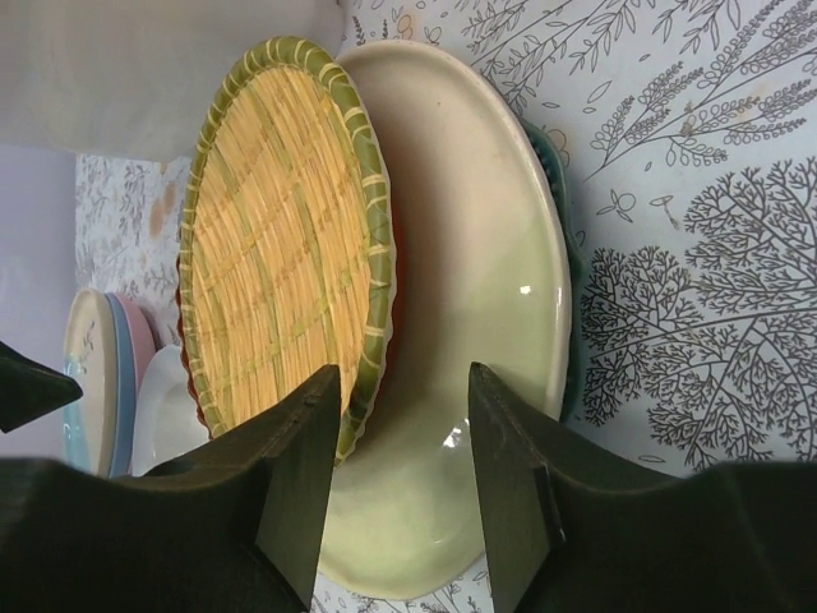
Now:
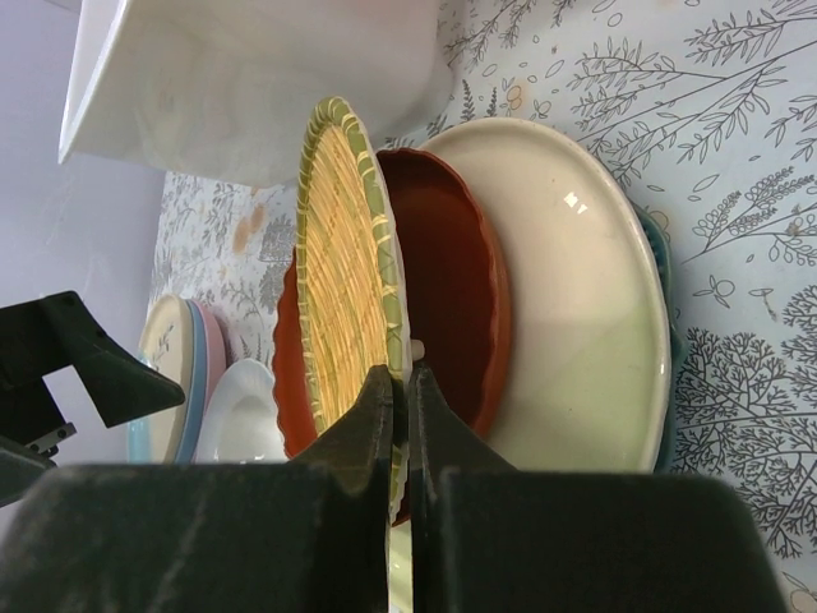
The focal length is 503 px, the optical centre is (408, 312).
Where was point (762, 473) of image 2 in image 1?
[676, 390]
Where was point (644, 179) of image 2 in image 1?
[538, 97]
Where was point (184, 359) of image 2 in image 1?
[106, 355]
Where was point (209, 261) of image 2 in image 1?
[129, 250]
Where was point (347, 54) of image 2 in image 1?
out of view
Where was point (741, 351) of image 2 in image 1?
[647, 267]
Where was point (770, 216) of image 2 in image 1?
[664, 118]
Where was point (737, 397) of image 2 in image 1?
[647, 316]
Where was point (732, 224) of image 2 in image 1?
[628, 132]
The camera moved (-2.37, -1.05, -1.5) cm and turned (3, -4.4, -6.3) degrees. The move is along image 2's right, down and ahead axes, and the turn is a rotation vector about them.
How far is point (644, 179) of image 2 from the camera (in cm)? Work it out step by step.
Same point in image 1: (538, 97)
Lens distortion: small
Corrected for the turn = (538, 97) rotated by (-3, 4.4, 6.3) degrees = (599, 140)
Disparity in x = 599 − 644 = -45 px
Pixels from centre = 599 − 408 = 191 px
Depth = (focal length × move right − pixels from centre × move ahead) ÷ disparity = (503 × (-2.37) − 191 × (-1.5)) ÷ (-45) = (-1192.11 − (-286.5)) ÷ (-45) = -905.61 ÷ (-45) = 20.1 cm
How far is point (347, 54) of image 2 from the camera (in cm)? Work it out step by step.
Same point in image 1: out of view, so can't triangulate
Depth by eye ≈ 24.1 cm
